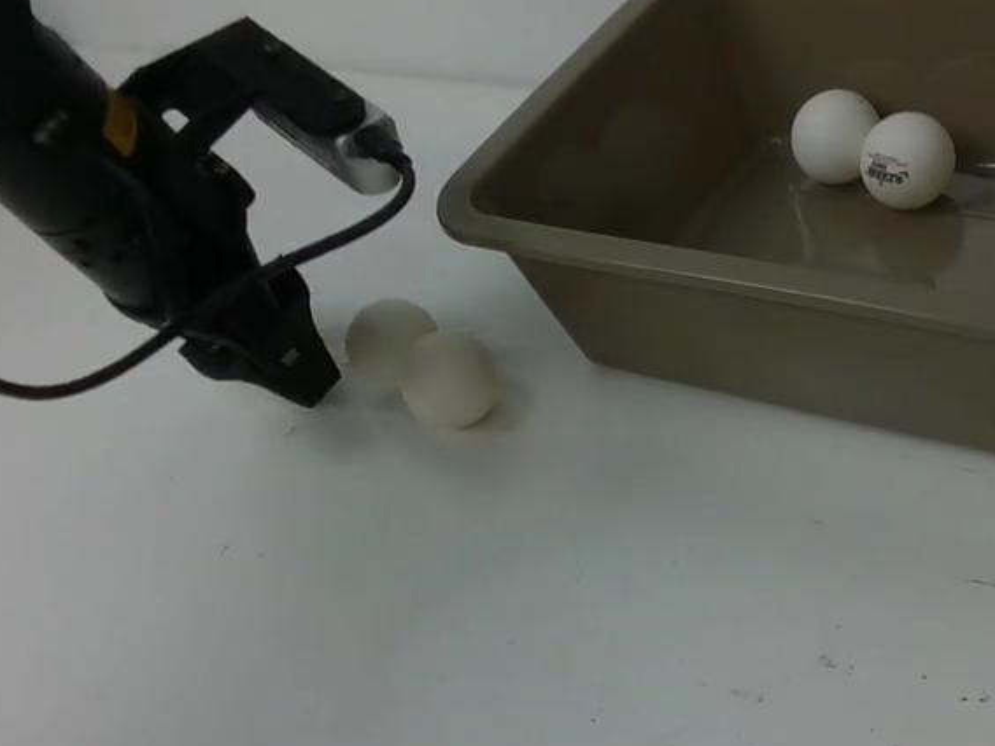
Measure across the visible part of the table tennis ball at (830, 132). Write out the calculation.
Physical size ~ 4.0 cm
Endpoints: (816, 178), (845, 90)
Size in pixels = sqrt((845 - 816)**2 + (178 - 90)**2) = 93 px
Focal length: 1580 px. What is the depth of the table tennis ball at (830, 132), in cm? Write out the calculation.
Distance = focal length * physical size / size in pixels = 1580 * 4.0 / 93 = 68.0 cm
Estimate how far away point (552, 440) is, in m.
0.64
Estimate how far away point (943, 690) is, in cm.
51.0
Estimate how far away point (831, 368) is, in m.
0.58
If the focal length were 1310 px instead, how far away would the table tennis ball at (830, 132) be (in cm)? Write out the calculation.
Distance = focal length * physical size / size in pixels = 1310 * 4.0 / 93 = 56.3 cm
